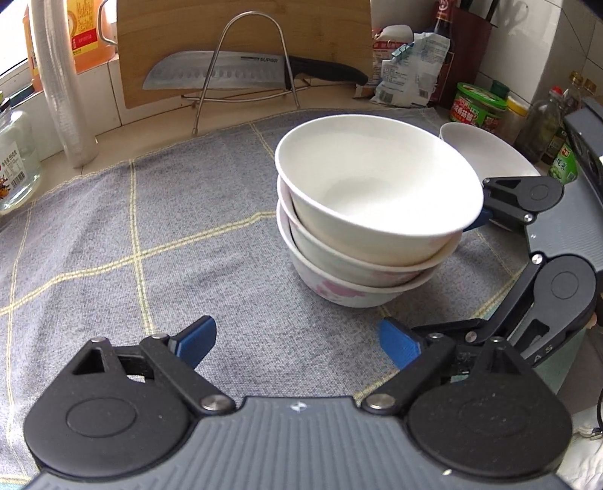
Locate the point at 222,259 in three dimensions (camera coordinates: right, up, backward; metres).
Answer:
(-0.055, -0.005, -0.202)

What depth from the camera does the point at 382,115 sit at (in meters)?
0.39

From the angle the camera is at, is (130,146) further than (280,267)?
Yes

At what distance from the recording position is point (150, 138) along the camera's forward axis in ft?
1.01

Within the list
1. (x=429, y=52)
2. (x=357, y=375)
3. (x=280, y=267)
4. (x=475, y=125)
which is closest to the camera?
(x=357, y=375)

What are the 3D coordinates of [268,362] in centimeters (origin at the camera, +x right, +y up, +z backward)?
(-1.7, -6.6, -15.9)

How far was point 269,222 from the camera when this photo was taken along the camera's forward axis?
0.742 feet

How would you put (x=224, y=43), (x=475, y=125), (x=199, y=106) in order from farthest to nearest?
(x=475, y=125) → (x=199, y=106) → (x=224, y=43)

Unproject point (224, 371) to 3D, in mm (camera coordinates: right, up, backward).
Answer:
(-43, -70, -152)

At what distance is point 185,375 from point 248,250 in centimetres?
14.1

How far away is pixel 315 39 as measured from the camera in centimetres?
30.2

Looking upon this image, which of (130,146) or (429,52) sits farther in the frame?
(429,52)

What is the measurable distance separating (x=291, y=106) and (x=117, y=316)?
1.165ft

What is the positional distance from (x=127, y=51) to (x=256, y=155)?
8.18 inches

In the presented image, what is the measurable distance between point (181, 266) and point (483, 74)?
0.67 meters

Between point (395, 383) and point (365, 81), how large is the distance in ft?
1.33

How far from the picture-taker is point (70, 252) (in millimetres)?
189

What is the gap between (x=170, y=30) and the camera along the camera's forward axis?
0.22 m

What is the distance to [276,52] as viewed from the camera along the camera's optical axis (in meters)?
0.29

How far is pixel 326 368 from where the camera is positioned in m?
0.16

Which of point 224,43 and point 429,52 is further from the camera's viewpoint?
point 429,52

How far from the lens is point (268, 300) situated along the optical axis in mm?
185

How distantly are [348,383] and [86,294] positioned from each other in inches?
7.75
